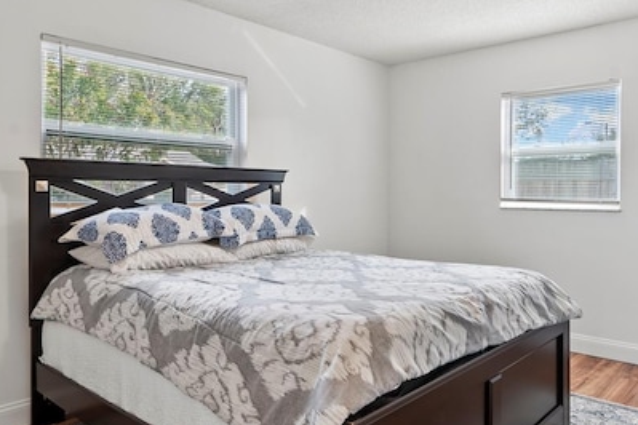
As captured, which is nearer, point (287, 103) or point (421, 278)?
point (421, 278)

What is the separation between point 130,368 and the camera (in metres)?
2.12

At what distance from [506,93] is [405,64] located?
1.09 metres

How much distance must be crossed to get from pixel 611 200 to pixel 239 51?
2.92m

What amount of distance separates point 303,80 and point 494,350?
289 centimetres

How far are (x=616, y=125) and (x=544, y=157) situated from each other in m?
0.59

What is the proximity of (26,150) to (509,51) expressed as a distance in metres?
3.46

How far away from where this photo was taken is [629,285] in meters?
3.52

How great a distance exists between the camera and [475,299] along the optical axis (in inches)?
75.1

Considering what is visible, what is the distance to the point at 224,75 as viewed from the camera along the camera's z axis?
3668 millimetres

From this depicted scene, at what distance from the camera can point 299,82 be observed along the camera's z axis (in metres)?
4.18

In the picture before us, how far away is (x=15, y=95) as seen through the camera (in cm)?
279

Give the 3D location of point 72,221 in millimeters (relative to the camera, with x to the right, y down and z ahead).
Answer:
(-1288, 44, 2884)

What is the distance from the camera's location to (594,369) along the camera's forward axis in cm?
342

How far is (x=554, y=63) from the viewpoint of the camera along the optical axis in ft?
12.7

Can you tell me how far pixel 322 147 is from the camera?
4375mm

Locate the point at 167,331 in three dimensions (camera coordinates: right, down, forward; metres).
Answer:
(-0.54, 0.43, 1.94)

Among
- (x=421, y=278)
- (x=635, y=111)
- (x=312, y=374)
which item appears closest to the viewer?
(x=312, y=374)

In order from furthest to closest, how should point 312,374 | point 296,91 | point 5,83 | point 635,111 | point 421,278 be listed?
point 296,91 → point 635,111 → point 5,83 → point 421,278 → point 312,374

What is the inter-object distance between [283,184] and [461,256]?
167 cm

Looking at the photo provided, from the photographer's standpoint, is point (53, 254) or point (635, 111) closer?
point (53, 254)

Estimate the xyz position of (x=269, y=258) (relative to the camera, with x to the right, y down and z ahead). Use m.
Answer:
(-0.28, 0.26, 3.08)

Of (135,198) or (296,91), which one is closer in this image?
(135,198)
